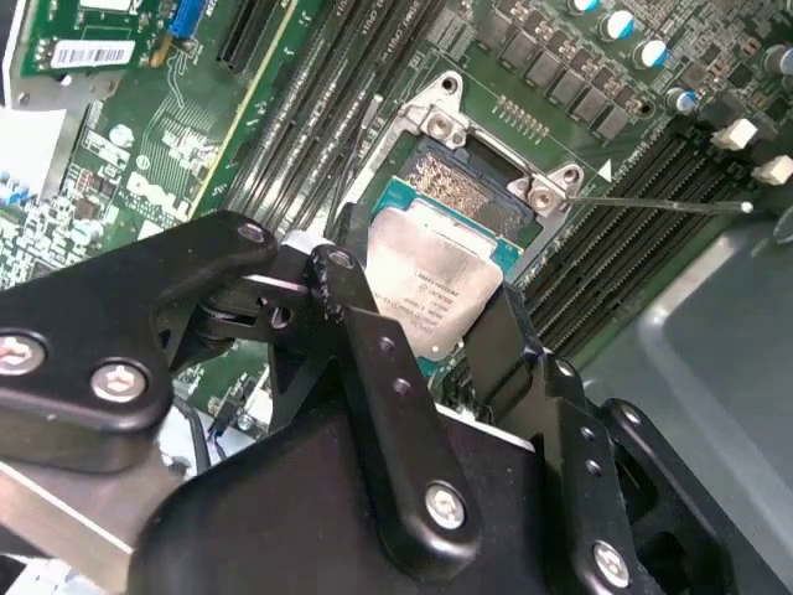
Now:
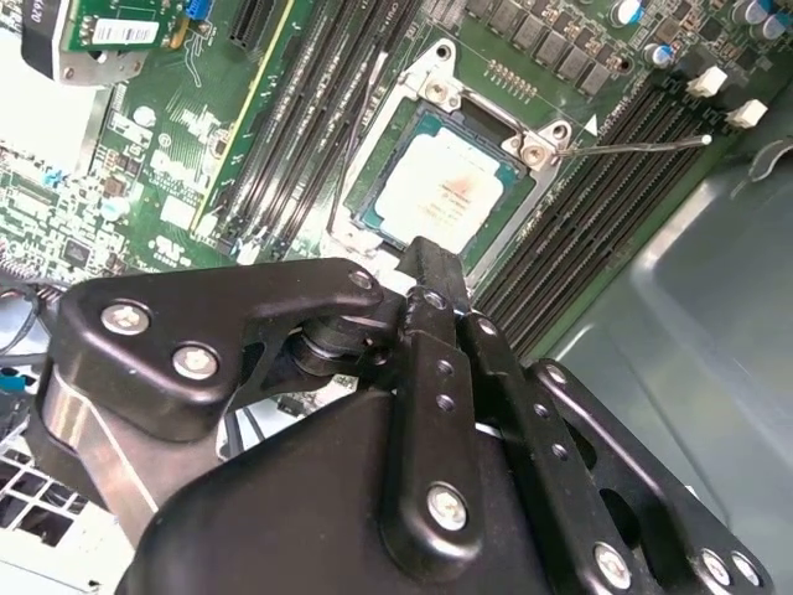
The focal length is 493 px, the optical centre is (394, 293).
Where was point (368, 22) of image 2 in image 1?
[369, 49]
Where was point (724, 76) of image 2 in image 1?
[753, 129]
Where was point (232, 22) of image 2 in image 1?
[219, 42]
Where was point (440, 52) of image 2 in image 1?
[446, 85]
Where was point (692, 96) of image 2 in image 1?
[717, 147]
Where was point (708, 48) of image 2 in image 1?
[736, 96]
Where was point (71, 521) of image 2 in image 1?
[24, 566]
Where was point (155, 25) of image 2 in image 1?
[130, 44]
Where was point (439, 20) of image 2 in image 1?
[446, 50]
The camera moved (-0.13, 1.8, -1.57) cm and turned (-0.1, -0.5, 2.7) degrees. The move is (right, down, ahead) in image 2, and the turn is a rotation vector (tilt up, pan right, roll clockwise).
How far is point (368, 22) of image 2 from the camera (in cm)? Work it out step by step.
Match in image 1: (369, 49)
Lens distortion: small
Without the rotation = (369, 49) rotated by (0.1, 0.5, -2.7) degrees = (362, 49)
Disparity in y = 49 - 22 = 27 px
Pixels from centre = 49 - 293 = -244 px
Depth = (focal length × move down - pixels from centre × move ahead) / disparity = (493 × 1.8 - (-244) × (-1.57)) / 27 = (887.4 - 383.08) / 27 = 504.32 / 27 = 18.7 cm
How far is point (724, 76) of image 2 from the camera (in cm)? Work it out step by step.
Match in image 1: (753, 129)
Lens distortion: small
Without the rotation = (753, 129) rotated by (0.1, 0.5, -2.7) degrees = (752, 110)
Disparity in y = 110 - 76 = 34 px
Pixels from centre = 110 - 293 = -183 px
Depth = (focal length × move down - pixels from centre × move ahead) / disparity = (493 × 1.8 - (-183) × (-1.57)) / 34 = (887.4 - 287.31) / 34 = 600.09 / 34 = 17.6 cm
